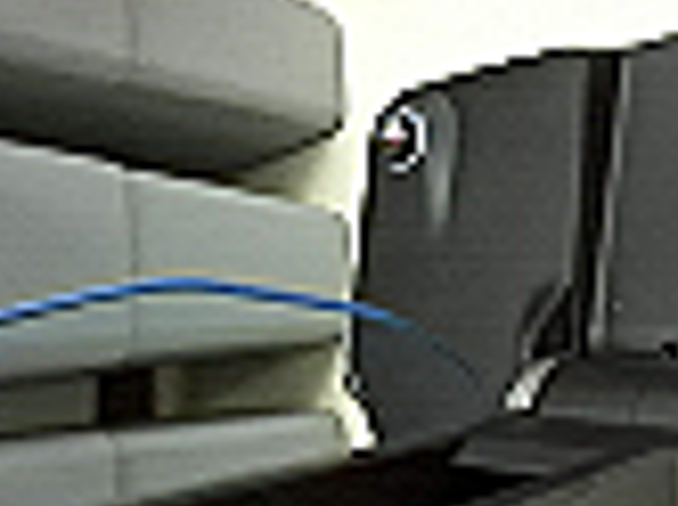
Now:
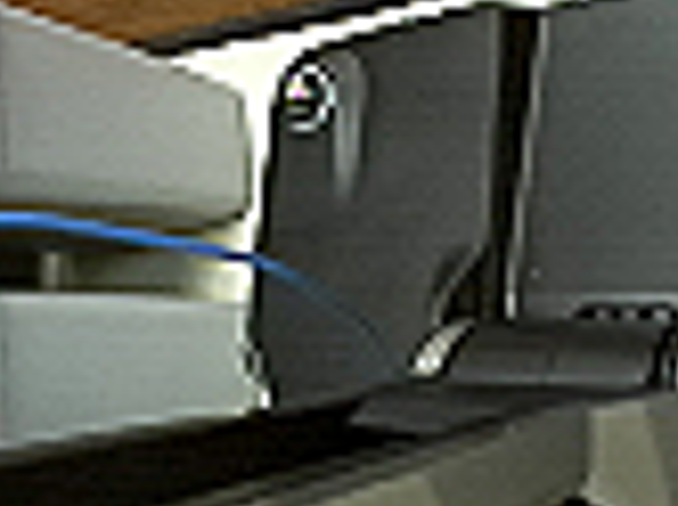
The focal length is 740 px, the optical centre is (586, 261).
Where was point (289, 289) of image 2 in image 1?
[386, 331]
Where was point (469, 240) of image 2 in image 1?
[556, 277]
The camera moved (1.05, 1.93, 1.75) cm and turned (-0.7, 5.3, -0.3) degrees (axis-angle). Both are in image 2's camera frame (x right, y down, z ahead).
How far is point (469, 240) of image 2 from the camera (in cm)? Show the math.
Match in image 1: (556, 277)
Lens distortion: small
With the camera's turn undone = (556, 277) rotated by (0.7, -5.3, 0.3) degrees = (487, 268)
Parallax in y = 268 - 240 = 28 px
Pixels from centre = 268 - 261 = 7 px
Depth = (focal length * move down - pixels from centre * move ahead) / parallax = (740 * 1.93 - 7 * 1.75) / 28 = (1428.2 - 12.25) / 28 = 1415.95 / 28 = 50.6 cm
